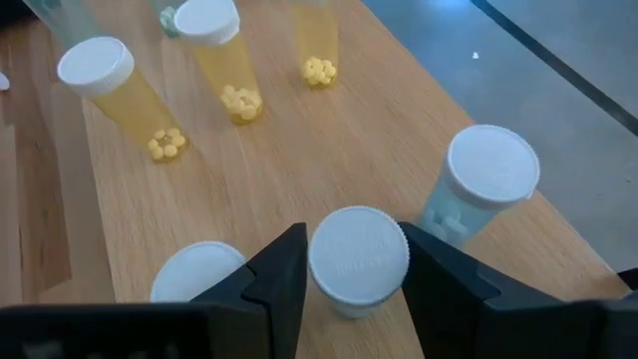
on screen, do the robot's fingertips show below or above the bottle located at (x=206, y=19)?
In the photo, the robot's fingertips are below the bottle located at (x=206, y=19).
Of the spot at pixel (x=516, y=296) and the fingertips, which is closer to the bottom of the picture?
The spot at pixel (x=516, y=296) is closer to the bottom edge than the fingertips.
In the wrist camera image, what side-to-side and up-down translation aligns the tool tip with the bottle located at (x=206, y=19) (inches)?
Just 2.4 inches to the left and 2.8 inches up.
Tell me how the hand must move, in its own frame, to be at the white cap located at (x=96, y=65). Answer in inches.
That's 3.9 inches to the left, 2.1 inches up and 1.4 inches forward.
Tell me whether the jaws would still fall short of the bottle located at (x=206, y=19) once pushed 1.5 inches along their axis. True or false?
True
